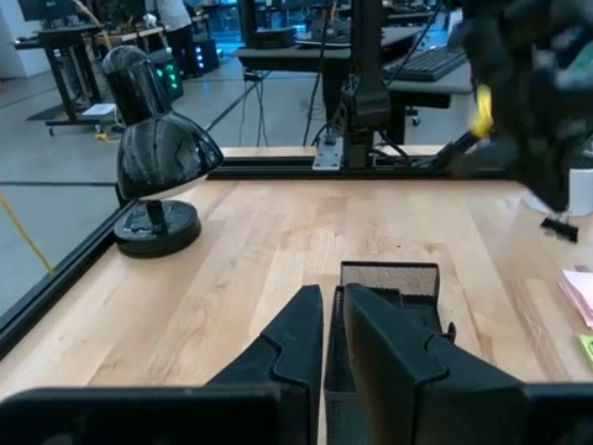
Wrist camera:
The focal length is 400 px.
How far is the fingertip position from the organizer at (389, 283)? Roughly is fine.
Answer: 351 millimetres, roughly.
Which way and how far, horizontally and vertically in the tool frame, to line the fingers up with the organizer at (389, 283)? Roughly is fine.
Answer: You'd move 97 millimetres to the right and 156 millimetres down.
